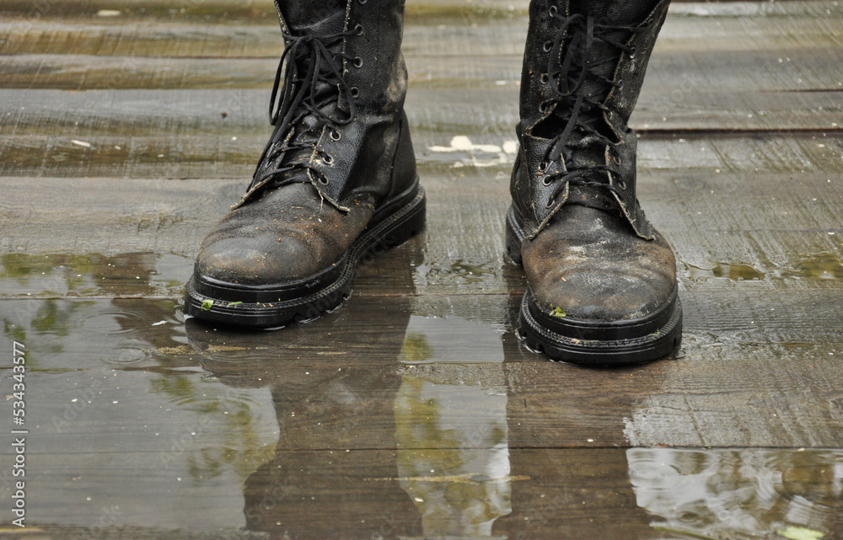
**Question:** How far apart are the black rubber sole seen at <308, 290> and the boot tongue seen at <323, 91> in real space, point to point? Measure in inches.
**Answer:** 6.3

